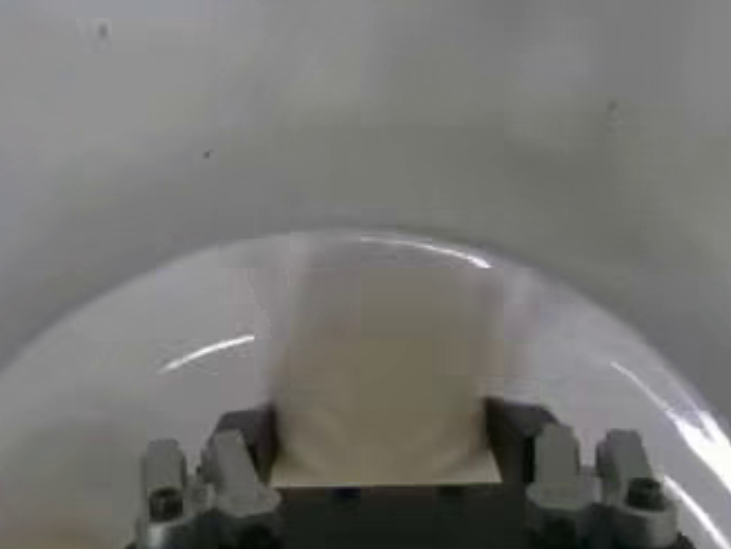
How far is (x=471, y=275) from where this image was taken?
24.4 centimetres

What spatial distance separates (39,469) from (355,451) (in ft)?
0.35

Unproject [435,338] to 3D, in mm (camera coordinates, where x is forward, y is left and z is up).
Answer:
(262, -25, -22)

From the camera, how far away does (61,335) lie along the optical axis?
9.34 inches

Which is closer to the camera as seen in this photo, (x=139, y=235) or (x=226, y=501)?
(x=226, y=501)

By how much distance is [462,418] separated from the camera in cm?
23.4

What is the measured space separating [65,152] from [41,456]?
0.11 meters

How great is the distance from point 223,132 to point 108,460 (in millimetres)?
121

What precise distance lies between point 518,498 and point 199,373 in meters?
0.13

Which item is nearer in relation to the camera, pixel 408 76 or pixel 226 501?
pixel 226 501

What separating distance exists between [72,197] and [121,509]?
11.1cm

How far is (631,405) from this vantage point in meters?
0.25

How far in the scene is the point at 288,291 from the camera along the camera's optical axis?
0.797 feet

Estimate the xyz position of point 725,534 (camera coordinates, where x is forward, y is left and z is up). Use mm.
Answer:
(250, -123, -88)

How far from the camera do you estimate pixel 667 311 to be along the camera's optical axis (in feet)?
0.88

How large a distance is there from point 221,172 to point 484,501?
6.21 inches

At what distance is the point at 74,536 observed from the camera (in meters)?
0.25

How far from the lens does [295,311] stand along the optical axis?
0.24 meters

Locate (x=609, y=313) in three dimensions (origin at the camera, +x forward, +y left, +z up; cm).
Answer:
(26.7, -8.8, -1.4)

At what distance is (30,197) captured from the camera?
0.26 metres
